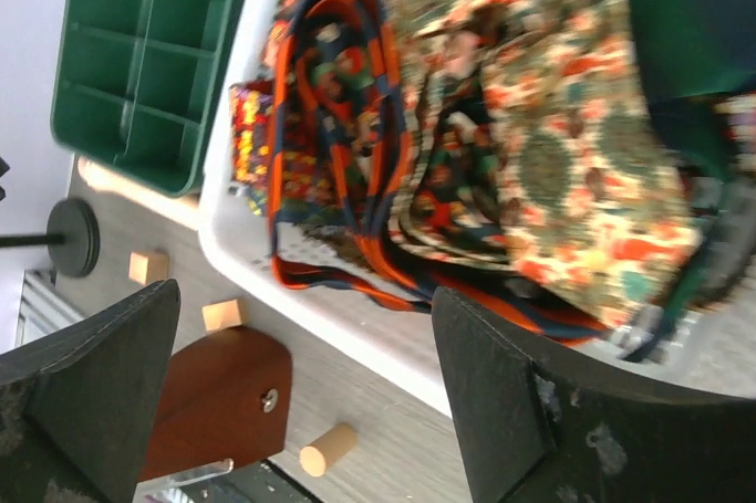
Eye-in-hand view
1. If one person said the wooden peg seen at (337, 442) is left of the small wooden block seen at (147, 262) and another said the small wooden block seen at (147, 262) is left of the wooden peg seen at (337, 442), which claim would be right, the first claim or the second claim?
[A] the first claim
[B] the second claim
[B] the second claim
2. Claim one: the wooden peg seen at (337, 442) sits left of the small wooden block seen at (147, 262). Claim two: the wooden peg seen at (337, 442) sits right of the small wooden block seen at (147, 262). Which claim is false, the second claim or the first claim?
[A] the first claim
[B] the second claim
[A] the first claim
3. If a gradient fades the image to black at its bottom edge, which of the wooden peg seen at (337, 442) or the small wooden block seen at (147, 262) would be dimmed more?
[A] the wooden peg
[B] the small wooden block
[A] the wooden peg
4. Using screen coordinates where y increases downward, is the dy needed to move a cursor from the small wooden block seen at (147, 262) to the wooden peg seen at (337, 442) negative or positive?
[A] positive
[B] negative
[A] positive
